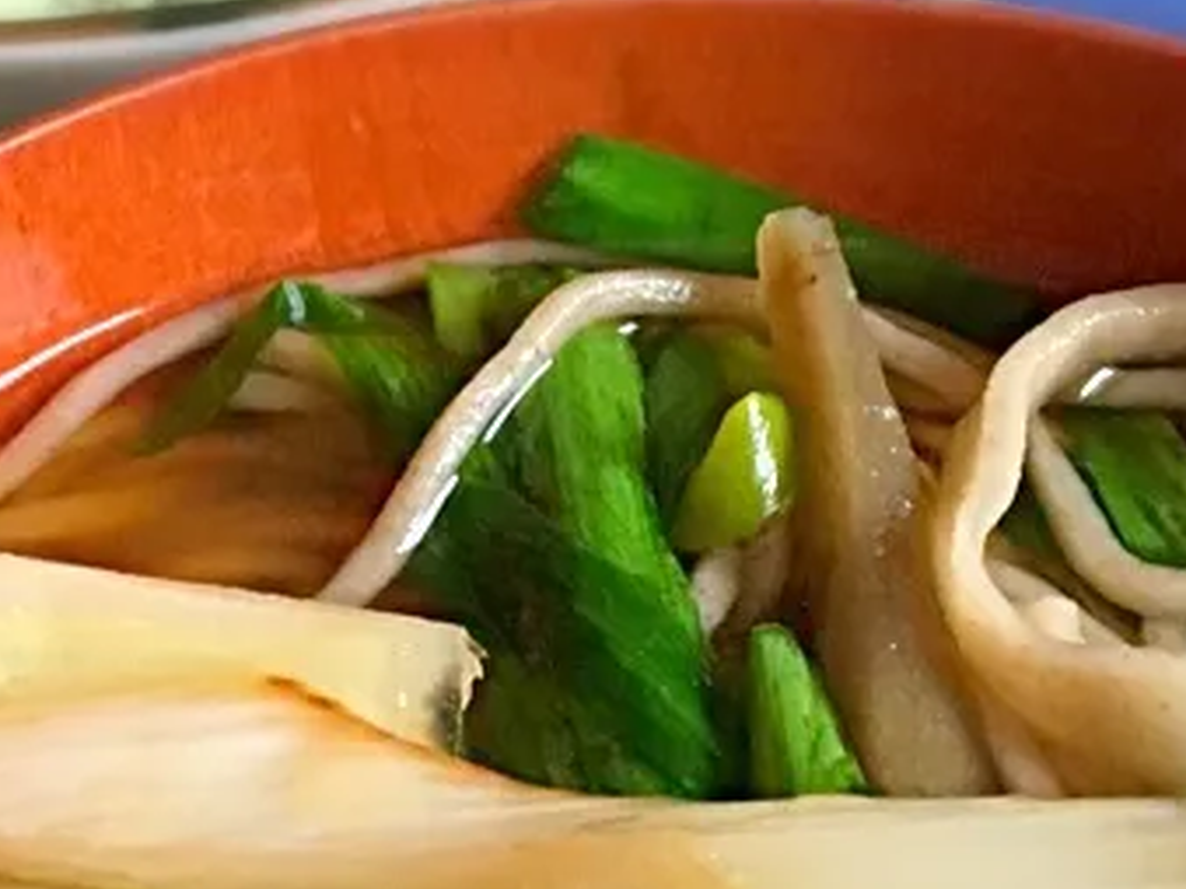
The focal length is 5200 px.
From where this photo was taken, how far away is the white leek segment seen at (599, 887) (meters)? 0.279
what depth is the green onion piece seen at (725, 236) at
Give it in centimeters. 31.1
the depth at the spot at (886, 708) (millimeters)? 297
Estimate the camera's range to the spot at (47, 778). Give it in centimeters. 29.3
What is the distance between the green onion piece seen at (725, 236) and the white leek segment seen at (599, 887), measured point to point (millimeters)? 51
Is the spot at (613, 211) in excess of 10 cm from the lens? yes
